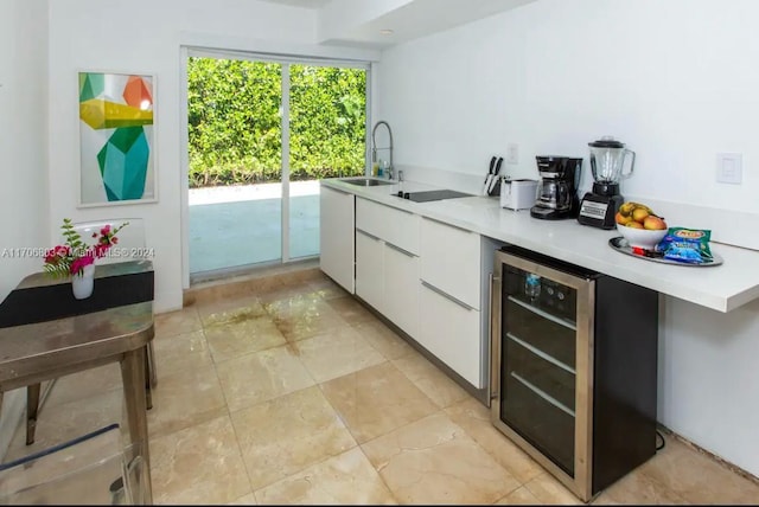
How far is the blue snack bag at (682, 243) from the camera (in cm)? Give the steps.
Edges: (657, 246), (711, 251)
Physical size ≈ 18.2 cm
Size in the image = sqrt((711 - 657)^2 + (251 - 246)^2) = 54 px
Focal length ≈ 460 px
Depth = focal length * physical size / size in the image = 460 * 18.2 / 54 = 155.0 cm
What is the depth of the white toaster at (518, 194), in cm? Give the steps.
Edges: (499, 194), (537, 194)
Physical size ≈ 20.3 cm
Size in the image = 537 - 499 = 38 px
Depth = focal length * physical size / size in the image = 460 * 20.3 / 38 = 245.7 cm
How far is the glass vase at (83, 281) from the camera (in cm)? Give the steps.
Edges: (85, 266), (82, 299)
Physical size ≈ 13.3 cm
Size in the image = sqrt((85 - 82)^2 + (299 - 266)^2) = 33 px
Depth = focal length * physical size / size in the image = 460 * 13.3 / 33 = 185.4 cm
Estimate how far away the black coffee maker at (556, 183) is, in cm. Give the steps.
Edges: (556, 155), (556, 219)
Physical size ≈ 31.7 cm
Size in the image = 219 - 155 = 64 px
Depth = focal length * physical size / size in the image = 460 * 31.7 / 64 = 227.8 cm
